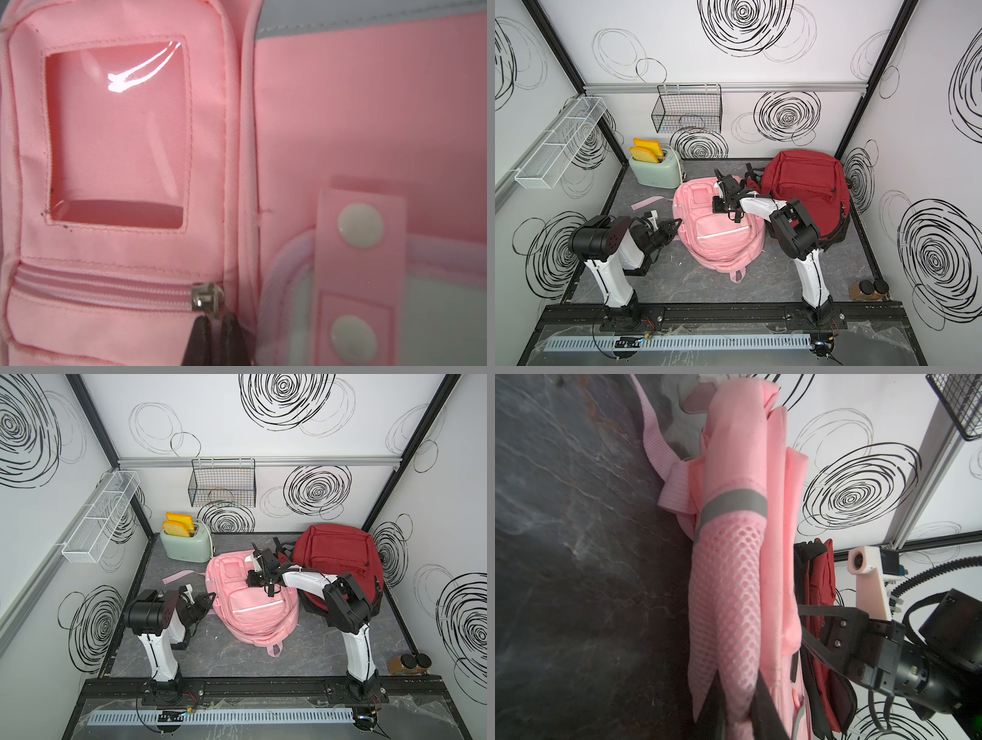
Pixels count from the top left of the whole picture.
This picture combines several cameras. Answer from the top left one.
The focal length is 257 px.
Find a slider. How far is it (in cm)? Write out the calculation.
Pixel: (206, 295)
Edges: (190, 293), (223, 304)
Apparent size = √((223 − 190)² + (304 − 293)²) = 35 px
Actual size ≈ 1.2 cm
Distance from the camera = focal length × actual size ÷ apparent size = 257 × 1.2 ÷ 35 = 8.8 cm
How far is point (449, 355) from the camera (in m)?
0.069
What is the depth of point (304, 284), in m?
0.085
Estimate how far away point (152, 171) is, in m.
0.109
